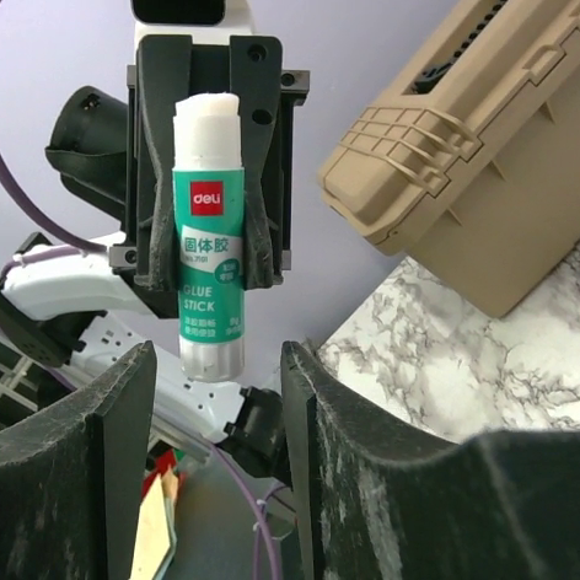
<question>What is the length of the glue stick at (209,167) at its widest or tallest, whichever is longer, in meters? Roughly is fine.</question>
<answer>0.08 meters</answer>
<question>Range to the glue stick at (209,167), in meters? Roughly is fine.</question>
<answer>0.12 meters</answer>
